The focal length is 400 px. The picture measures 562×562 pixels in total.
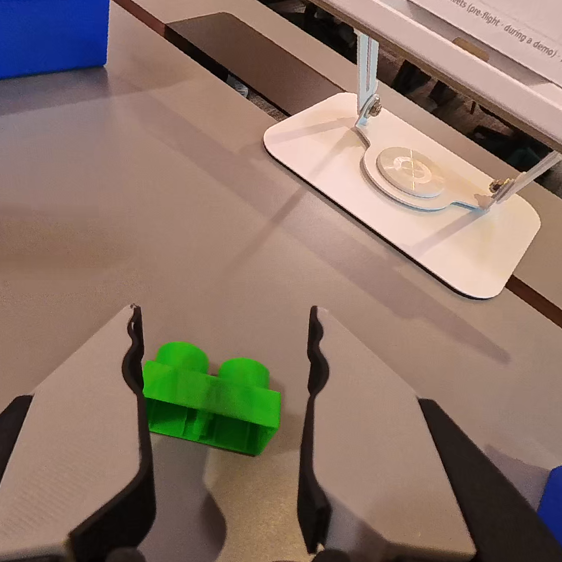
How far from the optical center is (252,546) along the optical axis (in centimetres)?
15.8

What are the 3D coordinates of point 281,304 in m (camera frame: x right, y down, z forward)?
(-0.003, 0.018, 0.253)

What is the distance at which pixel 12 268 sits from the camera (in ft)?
0.679

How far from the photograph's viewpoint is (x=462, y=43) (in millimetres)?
237

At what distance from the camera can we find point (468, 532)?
63 millimetres

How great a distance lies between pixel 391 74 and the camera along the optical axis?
2.540 m

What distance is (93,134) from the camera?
300mm

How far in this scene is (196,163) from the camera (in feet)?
1.035

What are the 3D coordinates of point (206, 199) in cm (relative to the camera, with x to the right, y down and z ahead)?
(-5.7, -5.5, 29.4)

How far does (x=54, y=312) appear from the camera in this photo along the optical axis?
19.8 cm

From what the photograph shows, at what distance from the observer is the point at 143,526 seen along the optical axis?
0.066 metres
